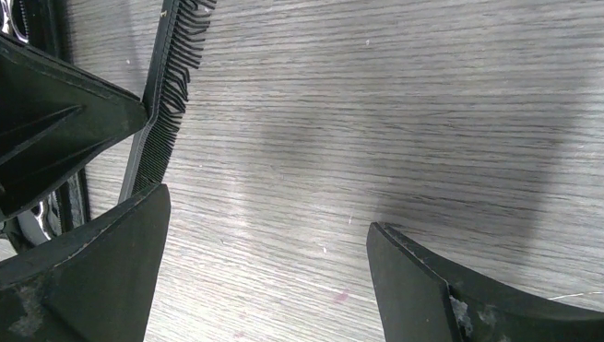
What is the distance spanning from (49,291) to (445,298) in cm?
7.9

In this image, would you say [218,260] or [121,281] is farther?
[218,260]

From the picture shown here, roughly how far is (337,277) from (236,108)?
0.278ft

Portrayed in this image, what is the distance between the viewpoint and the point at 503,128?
0.128m

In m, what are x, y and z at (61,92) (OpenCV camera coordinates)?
(-0.093, -0.030, 0.148)

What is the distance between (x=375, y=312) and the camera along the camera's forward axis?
167mm

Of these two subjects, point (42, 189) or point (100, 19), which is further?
point (100, 19)

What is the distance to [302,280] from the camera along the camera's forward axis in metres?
0.181

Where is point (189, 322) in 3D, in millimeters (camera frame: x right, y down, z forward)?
(-67, 90, 230)

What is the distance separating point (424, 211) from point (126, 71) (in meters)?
0.155

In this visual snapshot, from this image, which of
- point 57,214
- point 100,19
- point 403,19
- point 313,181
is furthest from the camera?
point 57,214

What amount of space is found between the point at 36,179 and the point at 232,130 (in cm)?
8.2

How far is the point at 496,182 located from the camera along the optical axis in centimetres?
13.3

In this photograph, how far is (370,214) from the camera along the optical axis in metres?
0.156

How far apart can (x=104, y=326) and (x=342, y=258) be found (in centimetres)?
9.9

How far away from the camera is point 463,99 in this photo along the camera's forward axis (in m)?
0.130

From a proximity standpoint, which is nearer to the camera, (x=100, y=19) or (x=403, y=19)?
(x=403, y=19)

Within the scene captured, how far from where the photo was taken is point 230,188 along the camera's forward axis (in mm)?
185

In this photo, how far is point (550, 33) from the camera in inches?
4.57

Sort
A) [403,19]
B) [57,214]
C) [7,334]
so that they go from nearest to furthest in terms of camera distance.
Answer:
1. [7,334]
2. [403,19]
3. [57,214]

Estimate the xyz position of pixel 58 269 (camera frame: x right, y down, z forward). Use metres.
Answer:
(-0.050, 0.020, 0.078)

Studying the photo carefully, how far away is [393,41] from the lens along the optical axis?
0.443ft

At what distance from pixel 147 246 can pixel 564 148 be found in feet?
0.430
